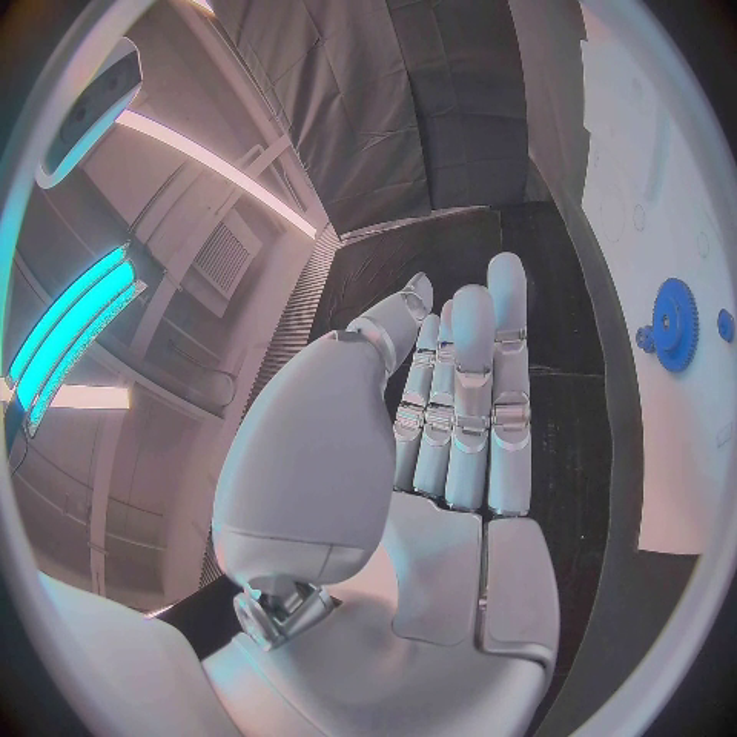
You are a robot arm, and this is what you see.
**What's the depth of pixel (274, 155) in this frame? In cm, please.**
126.7 cm

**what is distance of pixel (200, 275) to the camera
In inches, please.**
42.8 in

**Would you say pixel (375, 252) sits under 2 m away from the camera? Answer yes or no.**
Yes

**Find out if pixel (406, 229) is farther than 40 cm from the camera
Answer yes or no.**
Yes

